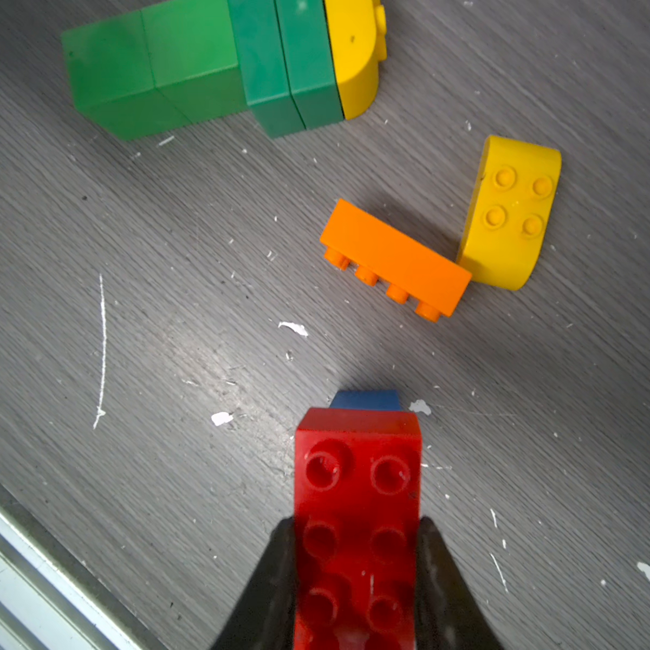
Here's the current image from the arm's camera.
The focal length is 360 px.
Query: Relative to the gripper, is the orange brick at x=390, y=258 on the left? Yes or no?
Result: No.
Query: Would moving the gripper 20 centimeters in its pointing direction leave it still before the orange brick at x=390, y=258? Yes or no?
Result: No.
